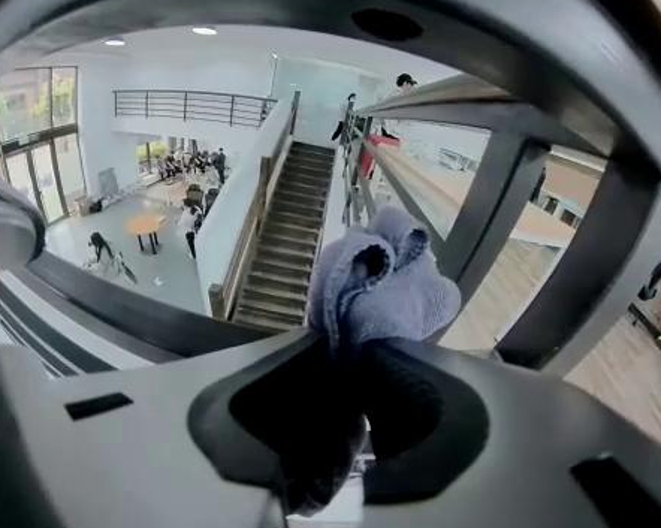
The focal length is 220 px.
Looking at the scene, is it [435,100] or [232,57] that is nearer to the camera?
[435,100]

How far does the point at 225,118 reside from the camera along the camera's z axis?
16.531 ft

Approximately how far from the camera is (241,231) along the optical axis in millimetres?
3398

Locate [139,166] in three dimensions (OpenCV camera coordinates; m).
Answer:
(-7.729, -3.509, 6.969)

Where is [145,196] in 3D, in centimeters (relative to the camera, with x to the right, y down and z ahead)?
(-667.6, -211.8, 660.9)

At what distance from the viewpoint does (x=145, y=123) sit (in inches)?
192.81

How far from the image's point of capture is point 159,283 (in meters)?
4.152

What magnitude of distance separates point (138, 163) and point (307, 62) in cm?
731.0

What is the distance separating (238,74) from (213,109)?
1.212m

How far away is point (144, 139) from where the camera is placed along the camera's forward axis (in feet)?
21.716

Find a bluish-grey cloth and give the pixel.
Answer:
[377, 280]

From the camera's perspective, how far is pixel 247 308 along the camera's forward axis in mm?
3971

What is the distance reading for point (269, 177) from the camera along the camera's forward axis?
422.9 centimetres

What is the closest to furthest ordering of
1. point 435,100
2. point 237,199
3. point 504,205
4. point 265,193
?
1. point 504,205
2. point 435,100
3. point 237,199
4. point 265,193

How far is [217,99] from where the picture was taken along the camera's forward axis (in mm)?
4739

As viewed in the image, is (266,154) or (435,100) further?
(266,154)

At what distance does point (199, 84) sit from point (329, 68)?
12.894ft

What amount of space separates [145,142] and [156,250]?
5.797 metres
